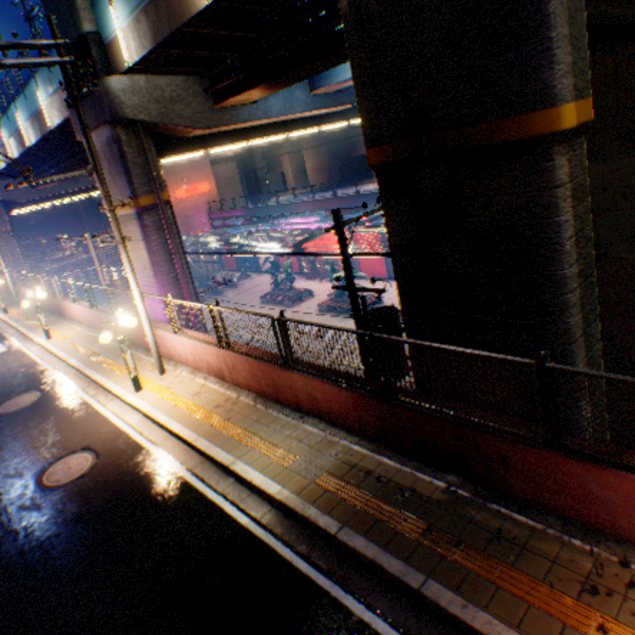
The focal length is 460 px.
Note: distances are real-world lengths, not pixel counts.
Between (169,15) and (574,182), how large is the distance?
11058mm

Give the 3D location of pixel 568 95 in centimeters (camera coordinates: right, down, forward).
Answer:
(335, -303, 626)

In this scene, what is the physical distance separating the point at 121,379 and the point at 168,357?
60.8 inches

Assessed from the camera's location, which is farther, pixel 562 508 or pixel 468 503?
pixel 468 503

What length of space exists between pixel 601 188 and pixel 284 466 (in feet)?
42.1

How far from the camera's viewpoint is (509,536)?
21.4ft

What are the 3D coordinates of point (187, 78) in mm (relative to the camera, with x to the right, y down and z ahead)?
(-4955, -9046, 16044)

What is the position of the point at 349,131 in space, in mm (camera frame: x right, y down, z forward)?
(3971, -24820, 59121)

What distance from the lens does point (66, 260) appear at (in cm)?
4686

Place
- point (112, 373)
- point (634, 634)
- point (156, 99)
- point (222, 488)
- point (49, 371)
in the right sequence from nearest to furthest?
1. point (634, 634)
2. point (222, 488)
3. point (112, 373)
4. point (156, 99)
5. point (49, 371)

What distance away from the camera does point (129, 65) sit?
13786mm

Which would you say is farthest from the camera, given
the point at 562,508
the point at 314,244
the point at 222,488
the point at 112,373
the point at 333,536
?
the point at 314,244

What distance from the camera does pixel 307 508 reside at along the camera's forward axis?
759 centimetres

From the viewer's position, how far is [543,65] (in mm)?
5964

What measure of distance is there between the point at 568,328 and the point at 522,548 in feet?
10.3

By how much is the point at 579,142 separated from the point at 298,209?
35.7 metres

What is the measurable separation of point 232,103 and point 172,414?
499 inches

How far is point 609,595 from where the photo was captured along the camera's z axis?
5660 millimetres

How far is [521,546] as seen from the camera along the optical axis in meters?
6.37

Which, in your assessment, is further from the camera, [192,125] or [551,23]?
[192,125]

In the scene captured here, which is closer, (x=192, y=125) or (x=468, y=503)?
(x=468, y=503)

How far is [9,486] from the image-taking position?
10003 mm

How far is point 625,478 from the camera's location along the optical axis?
5.81 meters
